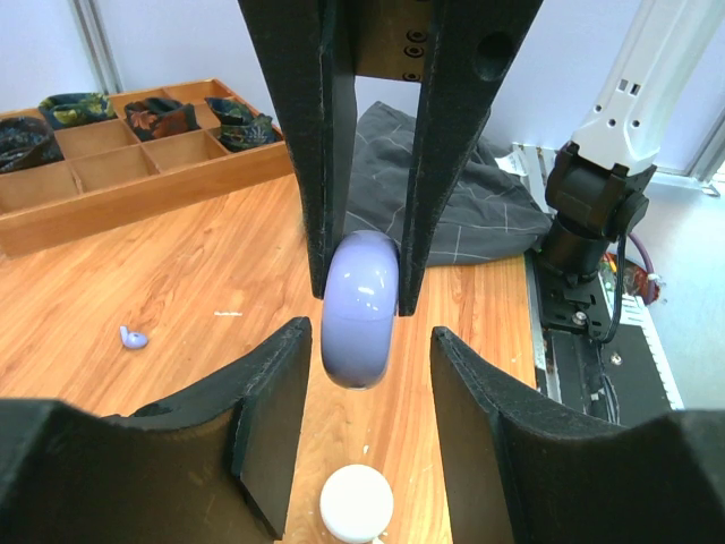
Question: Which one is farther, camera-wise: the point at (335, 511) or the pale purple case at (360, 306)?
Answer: point at (335, 511)

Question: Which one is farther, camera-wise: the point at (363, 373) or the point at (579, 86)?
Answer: point at (579, 86)

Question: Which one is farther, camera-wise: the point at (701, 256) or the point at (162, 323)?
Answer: point at (701, 256)

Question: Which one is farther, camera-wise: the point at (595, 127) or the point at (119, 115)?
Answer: point at (119, 115)

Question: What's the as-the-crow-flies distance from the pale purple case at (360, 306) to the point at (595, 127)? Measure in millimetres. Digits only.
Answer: 365

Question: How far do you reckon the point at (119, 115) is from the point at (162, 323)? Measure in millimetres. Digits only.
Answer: 371

